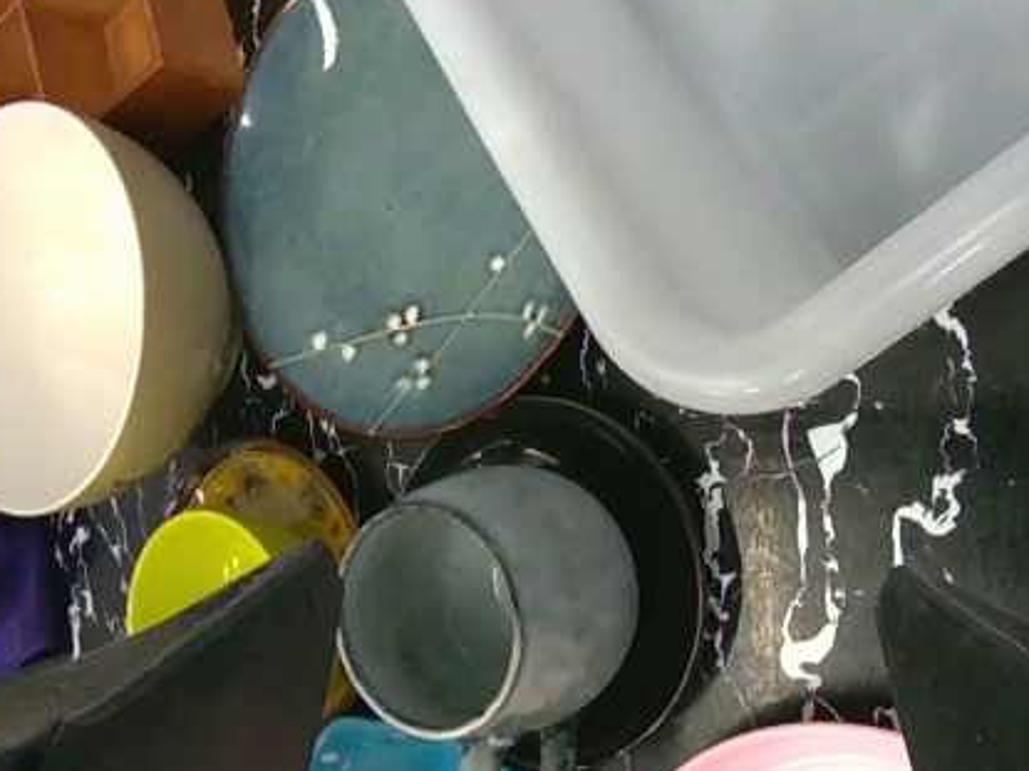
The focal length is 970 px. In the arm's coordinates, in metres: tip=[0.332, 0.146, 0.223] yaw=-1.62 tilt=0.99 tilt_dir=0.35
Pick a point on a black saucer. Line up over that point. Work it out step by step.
Black saucer: pixel (546, 435)
Going straight down, the gripper lands at: (917, 518)
Gap right in the image: about -0.136 m
Gap up in the image: about 0.030 m
Image right, in the arm's axes = (cos(yaw), sin(yaw)) = (cos(-1.62), sin(-1.62)) = (-0.049, -0.999)
Image up, in the arm's axes = (-sin(yaw), cos(yaw)) = (0.999, -0.049)
Move = gap right * image right + gap up * image up = -0.136 * (-0.049, -0.999) + 0.030 * (0.999, -0.049) = (0.037, 0.134) m
Target = tip + move = (0.332, 0.146) + (0.037, 0.134) = (0.369, 0.280) m
Length of the move = sqrt(0.037^2 + 0.134^2) = 0.139 m
Lined up already (within 0.02 m)? 0.139 >= 0.02, so no
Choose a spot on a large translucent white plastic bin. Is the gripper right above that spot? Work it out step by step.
Large translucent white plastic bin: pixel (784, 95)
Going straight down, the gripper lands at: (917, 518)
Gap right in the image: about -0.041 m
Gap up in the image: about 0.149 m
Image right, in the arm's axes = (cos(yaw), sin(yaw)) = (cos(-1.62), sin(-1.62)) = (-0.049, -0.999)
Image up, in the arm's axes = (-sin(yaw), cos(yaw)) = (0.999, -0.049)
Move = gap right * image right + gap up * image up = -0.041 * (-0.049, -0.999) + 0.149 * (0.999, -0.049) = (0.151, 0.034) m
Target = tip + move = (0.332, 0.146) + (0.151, 0.034) = (0.483, 0.180) m
Length of the move = sqrt(0.151^2 + 0.034^2) = 0.155 m
Lined up (within 0.02 m)? 0.155 >= 0.02, so no
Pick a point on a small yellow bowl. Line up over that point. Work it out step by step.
Small yellow bowl: pixel (199, 549)
Going straight down, the gripper lands at: (917, 518)
Gap right in the image: about -0.317 m
Gap up in the image: about -0.019 m
Image right, in the arm's axes = (cos(yaw), sin(yaw)) = (cos(-1.62), sin(-1.62)) = (-0.049, -0.999)
Image up, in the arm's axes = (-sin(yaw), cos(yaw)) = (0.999, -0.049)
Move = gap right * image right + gap up * image up = -0.317 * (-0.049, -0.999) + (-0.019) * (0.999, -0.049) = (-0.003, 0.318) m
Target = tip + move = (0.332, 0.146) + (-0.003, 0.318) = (0.329, 0.464) m
Length of the move = sqrt((-0.003)^2 + 0.318^2) = 0.318 m
Lined up already (within 0.02 m)? 0.318 >= 0.02, so no
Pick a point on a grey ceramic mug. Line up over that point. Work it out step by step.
Grey ceramic mug: pixel (492, 534)
Going straight down, the gripper lands at: (917, 518)
Gap right in the image: about -0.111 m
Gap up in the image: about -0.003 m
Image right, in the arm's axes = (cos(yaw), sin(yaw)) = (cos(-1.62), sin(-1.62)) = (-0.049, -0.999)
Image up, in the arm's axes = (-sin(yaw), cos(yaw)) = (0.999, -0.049)
Move = gap right * image right + gap up * image up = -0.111 * (-0.049, -0.999) + (-0.003) * (0.999, -0.049) = (0.002, 0.111) m
Target = tip + move = (0.332, 0.146) + (0.002, 0.111) = (0.334, 0.257) m
Length of the move = sqrt(0.002^2 + 0.111^2) = 0.111 m
Lined up already (within 0.02 m)? 0.111 >= 0.02, so no
